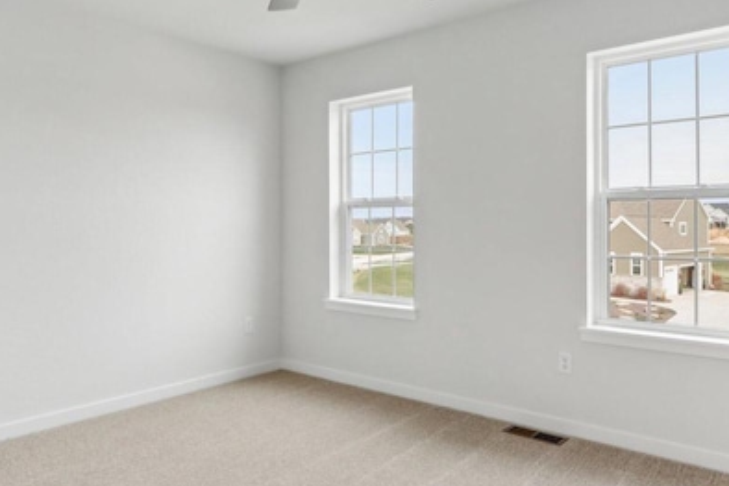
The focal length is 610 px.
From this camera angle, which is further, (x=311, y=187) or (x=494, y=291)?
(x=311, y=187)

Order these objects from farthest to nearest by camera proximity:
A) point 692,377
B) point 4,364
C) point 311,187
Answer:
point 311,187, point 4,364, point 692,377

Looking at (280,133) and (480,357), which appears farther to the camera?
(280,133)

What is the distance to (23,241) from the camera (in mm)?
3535

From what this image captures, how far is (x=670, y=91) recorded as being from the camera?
3.06 metres

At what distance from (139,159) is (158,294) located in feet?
2.99

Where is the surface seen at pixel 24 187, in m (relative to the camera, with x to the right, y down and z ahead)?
(-1.92, -0.32, 3.53)

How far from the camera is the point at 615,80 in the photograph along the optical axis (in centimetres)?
325

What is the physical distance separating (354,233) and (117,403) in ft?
6.46

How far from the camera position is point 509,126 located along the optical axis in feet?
11.6

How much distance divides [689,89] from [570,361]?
156 cm

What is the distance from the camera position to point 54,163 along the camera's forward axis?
3.65m

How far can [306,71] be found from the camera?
4.73m

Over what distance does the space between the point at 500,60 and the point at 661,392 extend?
2053 millimetres

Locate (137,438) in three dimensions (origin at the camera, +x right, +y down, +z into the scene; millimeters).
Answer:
(-1246, 1082, 3448)

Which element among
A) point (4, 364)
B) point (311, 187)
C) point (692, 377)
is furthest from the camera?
point (311, 187)

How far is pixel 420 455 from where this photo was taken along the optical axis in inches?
123

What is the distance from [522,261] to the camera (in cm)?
351

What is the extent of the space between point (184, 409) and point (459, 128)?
98.7 inches

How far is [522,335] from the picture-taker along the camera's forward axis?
11.6 ft

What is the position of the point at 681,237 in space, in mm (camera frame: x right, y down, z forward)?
(1636, -29, 3045)

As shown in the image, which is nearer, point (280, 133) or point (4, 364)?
point (4, 364)

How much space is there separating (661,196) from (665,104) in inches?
19.1
